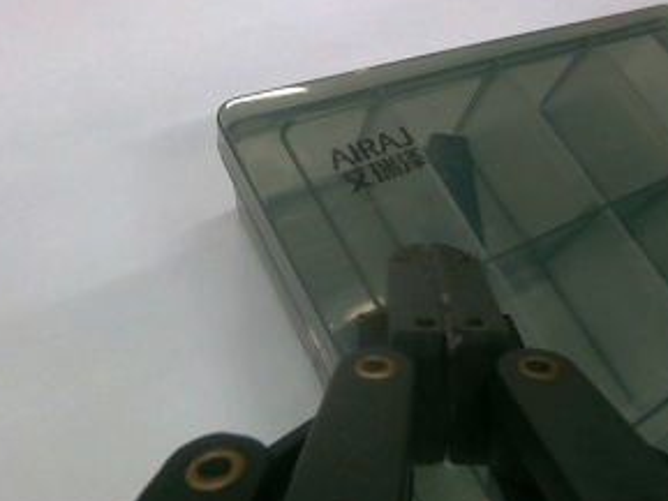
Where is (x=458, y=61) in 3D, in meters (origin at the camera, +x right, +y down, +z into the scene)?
(0.041, -0.062, 0.163)

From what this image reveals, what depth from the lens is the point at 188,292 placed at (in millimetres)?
161

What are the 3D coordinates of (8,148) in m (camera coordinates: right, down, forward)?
(-0.106, -0.033, 0.173)

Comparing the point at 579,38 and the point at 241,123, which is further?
the point at 579,38

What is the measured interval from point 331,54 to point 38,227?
0.424 ft

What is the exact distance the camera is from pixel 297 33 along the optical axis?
0.217 meters

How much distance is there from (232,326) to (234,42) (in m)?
0.120

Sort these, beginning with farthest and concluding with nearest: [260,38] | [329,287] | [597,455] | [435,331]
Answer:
[260,38] → [329,287] → [435,331] → [597,455]

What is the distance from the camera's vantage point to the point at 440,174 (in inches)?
5.67

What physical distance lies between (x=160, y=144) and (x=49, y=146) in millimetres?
34

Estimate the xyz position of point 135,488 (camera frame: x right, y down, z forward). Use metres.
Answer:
(-0.052, 0.062, 0.135)

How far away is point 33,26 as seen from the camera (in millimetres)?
196

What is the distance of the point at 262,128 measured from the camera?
5.33 inches

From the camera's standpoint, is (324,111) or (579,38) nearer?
(324,111)

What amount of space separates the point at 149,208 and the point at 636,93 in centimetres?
17.9

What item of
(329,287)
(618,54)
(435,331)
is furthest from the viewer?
(618,54)

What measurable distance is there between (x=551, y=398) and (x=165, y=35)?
0.654ft

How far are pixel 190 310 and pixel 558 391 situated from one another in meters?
0.119

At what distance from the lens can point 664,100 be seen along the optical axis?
0.179 m

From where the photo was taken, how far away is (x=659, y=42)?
0.192 metres

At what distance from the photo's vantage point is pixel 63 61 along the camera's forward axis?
0.629ft

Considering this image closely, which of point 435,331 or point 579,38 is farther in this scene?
point 579,38

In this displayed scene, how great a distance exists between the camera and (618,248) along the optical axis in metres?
0.148
